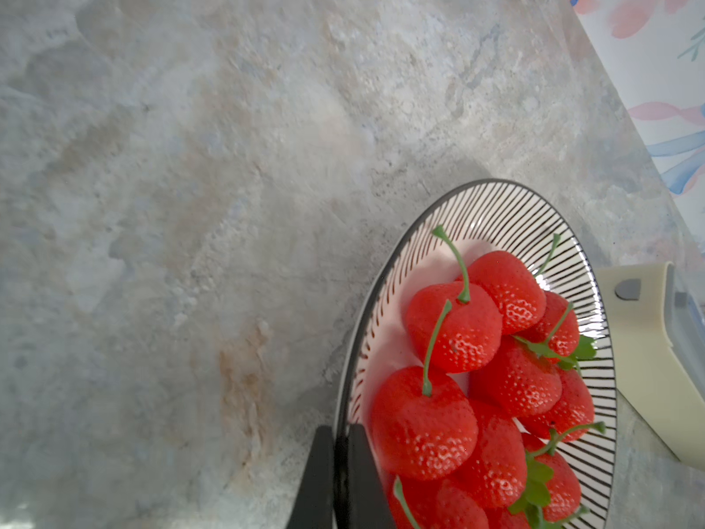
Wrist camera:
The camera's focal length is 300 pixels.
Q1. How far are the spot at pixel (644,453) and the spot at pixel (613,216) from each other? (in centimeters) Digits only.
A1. 23.0

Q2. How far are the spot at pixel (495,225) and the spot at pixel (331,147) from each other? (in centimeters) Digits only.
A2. 10.1

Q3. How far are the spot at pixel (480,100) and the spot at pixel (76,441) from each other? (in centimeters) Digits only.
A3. 25.4

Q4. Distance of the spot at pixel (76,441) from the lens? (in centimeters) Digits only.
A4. 8.1

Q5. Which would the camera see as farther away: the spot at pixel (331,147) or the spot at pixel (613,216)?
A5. spot at pixel (613,216)

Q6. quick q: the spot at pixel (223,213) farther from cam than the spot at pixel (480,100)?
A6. Nope

